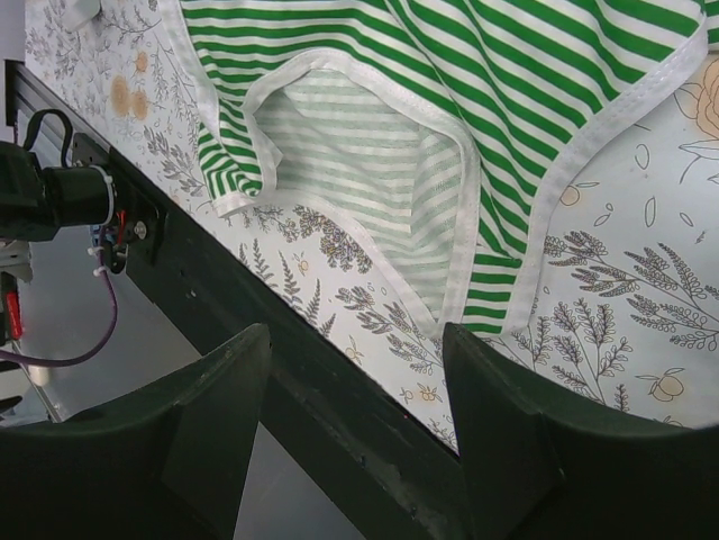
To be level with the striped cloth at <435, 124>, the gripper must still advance 11.5 cm.
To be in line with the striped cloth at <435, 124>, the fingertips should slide 3.8 cm right.
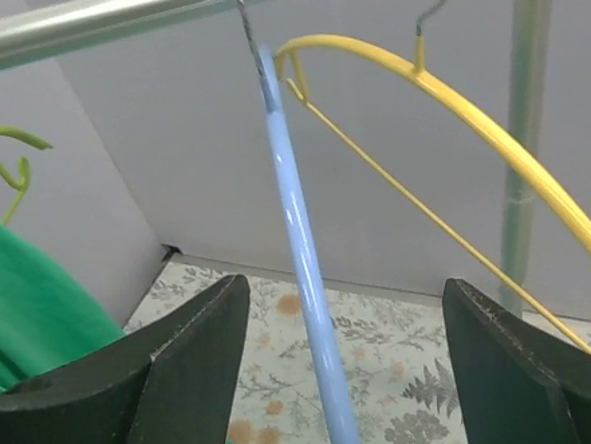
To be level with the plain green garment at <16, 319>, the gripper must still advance 10.9 cm.
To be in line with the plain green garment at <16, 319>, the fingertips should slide 24.6 cm left.
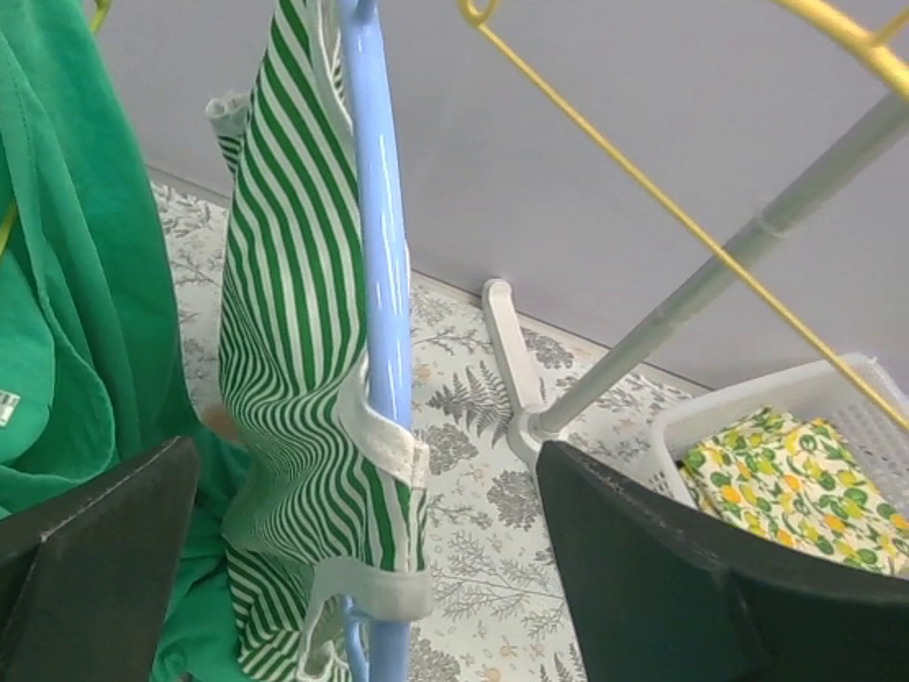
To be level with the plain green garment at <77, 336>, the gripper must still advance 12.2 cm.
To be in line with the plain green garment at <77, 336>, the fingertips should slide 13.6 cm left.
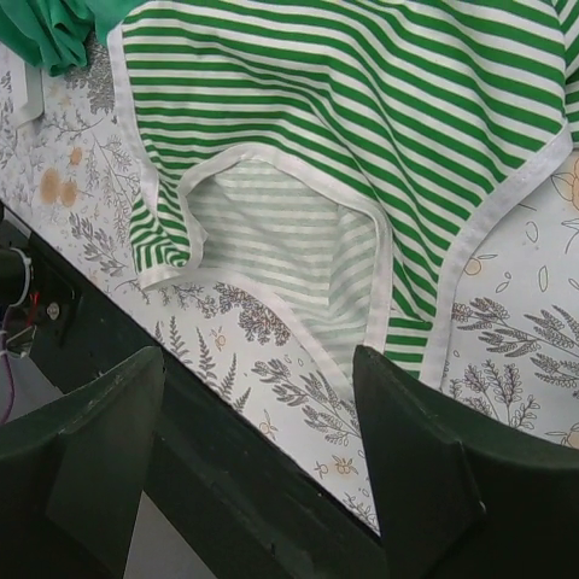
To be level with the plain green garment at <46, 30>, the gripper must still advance 39.2 cm.
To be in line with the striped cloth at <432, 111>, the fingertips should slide 8.8 cm right.
